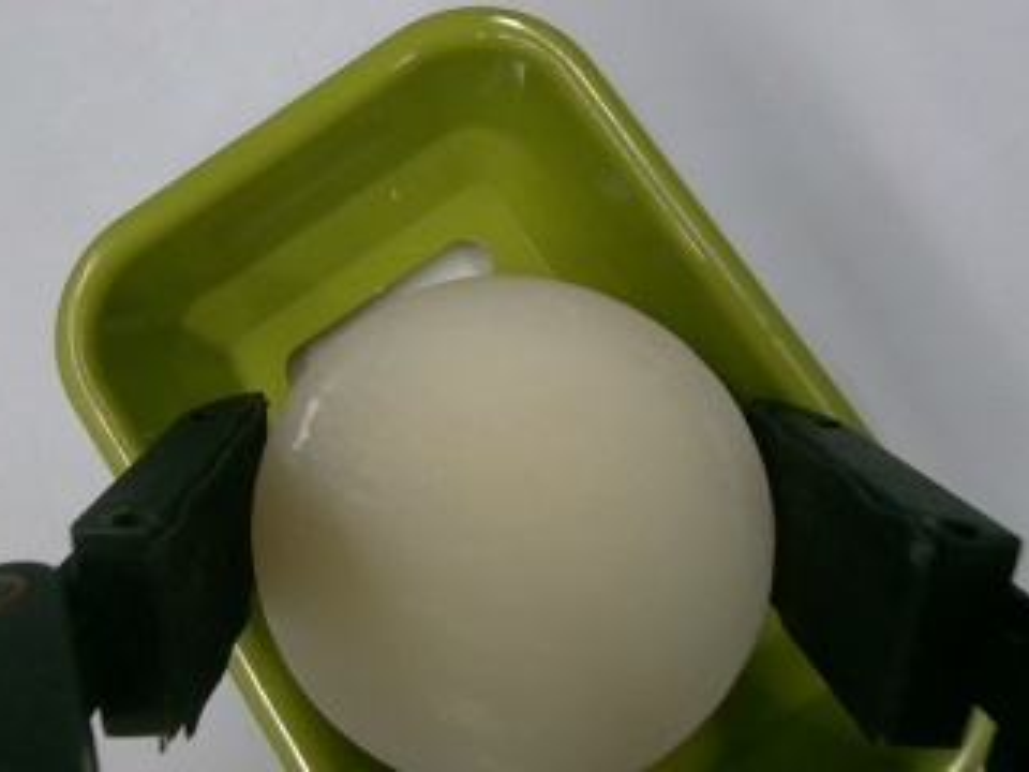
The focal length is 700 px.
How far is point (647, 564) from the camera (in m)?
0.07
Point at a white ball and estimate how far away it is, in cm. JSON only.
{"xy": [516, 538], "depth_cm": 7.4}
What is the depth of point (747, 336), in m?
0.10
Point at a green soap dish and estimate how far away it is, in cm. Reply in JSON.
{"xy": [464, 143], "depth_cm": 12.5}
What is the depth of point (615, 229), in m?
0.12
